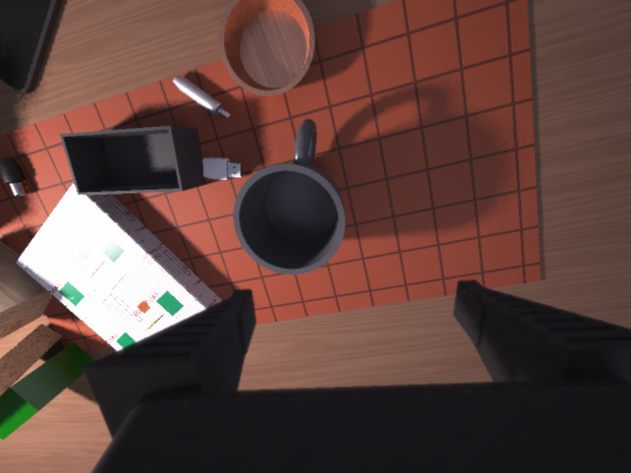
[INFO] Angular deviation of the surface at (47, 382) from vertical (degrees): 0
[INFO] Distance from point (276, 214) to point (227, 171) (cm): 5.7
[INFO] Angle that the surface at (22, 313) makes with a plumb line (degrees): 0
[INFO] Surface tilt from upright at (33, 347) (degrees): 0
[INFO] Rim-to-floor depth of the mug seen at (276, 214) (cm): 5.6
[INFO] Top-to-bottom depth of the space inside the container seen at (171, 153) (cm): 3.8
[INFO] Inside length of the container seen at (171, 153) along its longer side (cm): 8.9
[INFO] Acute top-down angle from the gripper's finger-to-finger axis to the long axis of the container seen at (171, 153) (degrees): 0
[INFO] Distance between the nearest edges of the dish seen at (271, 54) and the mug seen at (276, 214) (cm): 2.7
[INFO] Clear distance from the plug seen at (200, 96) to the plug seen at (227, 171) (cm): 3.1
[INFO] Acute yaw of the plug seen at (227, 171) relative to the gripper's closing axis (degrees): 7
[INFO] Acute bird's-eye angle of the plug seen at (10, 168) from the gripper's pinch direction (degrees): 83
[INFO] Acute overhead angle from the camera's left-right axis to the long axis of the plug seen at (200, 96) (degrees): 34
